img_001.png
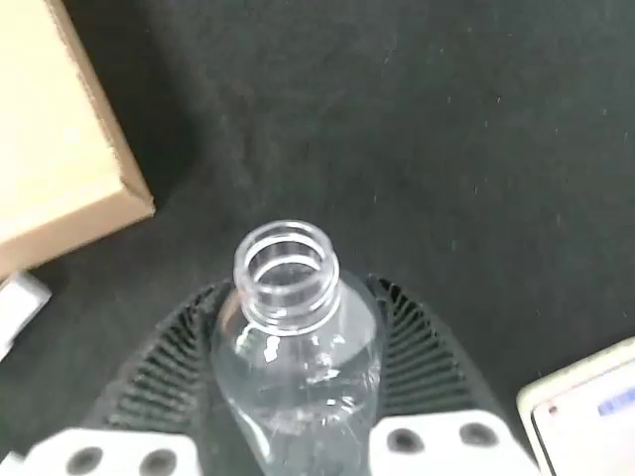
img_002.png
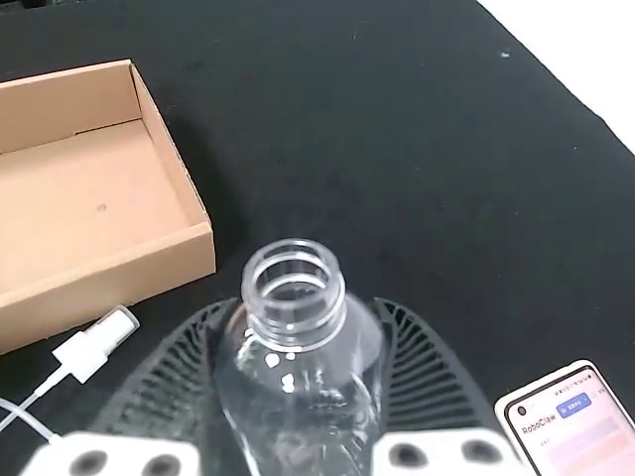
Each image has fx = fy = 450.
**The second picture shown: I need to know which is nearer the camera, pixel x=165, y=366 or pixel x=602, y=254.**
pixel x=165, y=366

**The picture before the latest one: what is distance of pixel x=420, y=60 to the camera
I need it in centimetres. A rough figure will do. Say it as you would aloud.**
twenty-two centimetres

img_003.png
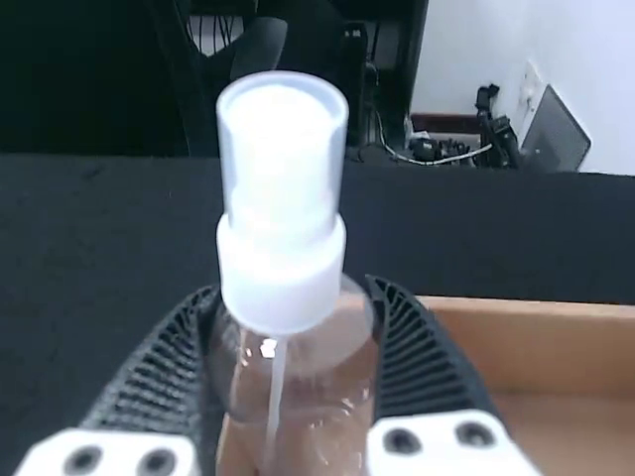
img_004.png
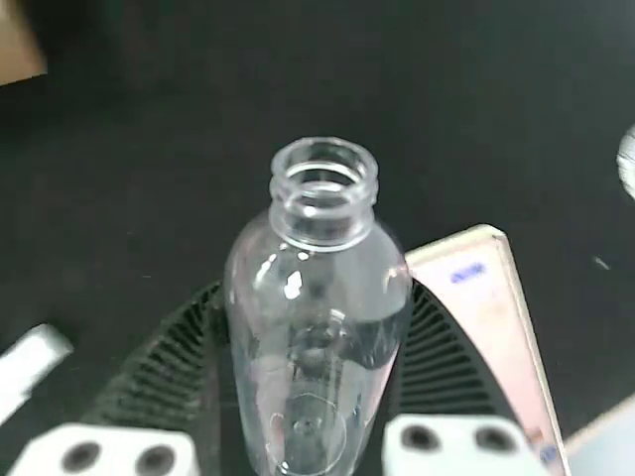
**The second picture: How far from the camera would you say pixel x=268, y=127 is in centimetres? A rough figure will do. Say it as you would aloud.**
thirty-four centimetres

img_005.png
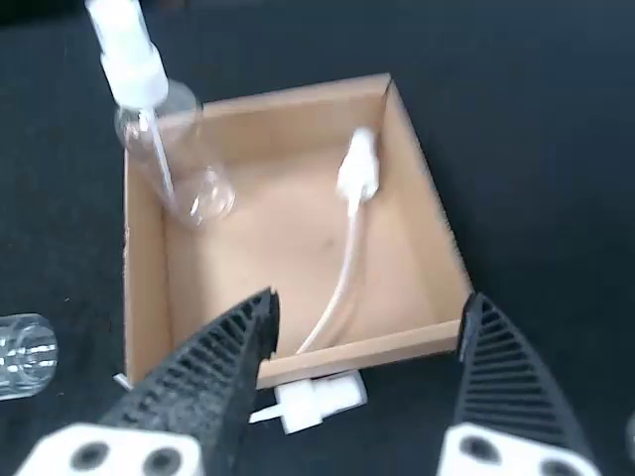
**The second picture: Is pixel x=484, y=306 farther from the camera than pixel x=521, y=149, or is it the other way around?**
pixel x=521, y=149

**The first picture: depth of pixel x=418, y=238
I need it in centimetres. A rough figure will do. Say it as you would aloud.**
twenty-one centimetres

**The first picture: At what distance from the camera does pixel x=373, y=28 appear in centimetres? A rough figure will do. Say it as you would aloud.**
twenty-two centimetres

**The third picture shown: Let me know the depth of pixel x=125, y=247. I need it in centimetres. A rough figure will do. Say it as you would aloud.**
twenty-five centimetres

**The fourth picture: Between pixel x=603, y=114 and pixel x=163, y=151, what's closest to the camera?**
pixel x=163, y=151

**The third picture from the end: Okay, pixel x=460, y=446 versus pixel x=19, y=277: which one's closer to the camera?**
pixel x=460, y=446

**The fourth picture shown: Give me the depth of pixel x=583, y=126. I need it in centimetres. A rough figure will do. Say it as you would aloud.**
twenty-eight centimetres

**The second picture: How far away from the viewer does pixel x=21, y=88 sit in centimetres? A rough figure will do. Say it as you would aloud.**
twenty-seven centimetres

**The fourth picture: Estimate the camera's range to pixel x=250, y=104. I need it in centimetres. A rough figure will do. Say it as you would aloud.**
twenty-three centimetres

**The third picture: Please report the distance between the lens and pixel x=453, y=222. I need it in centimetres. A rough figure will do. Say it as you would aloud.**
twenty-seven centimetres

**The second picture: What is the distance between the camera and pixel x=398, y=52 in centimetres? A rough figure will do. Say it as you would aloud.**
thirty-nine centimetres

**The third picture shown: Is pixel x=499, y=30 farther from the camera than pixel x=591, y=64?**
yes

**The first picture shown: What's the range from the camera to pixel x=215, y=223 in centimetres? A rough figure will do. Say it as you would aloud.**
twenty-one centimetres

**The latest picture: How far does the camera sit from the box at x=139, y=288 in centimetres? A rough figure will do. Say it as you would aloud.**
twenty-two centimetres

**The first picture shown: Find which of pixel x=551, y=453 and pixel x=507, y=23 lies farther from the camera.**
pixel x=507, y=23

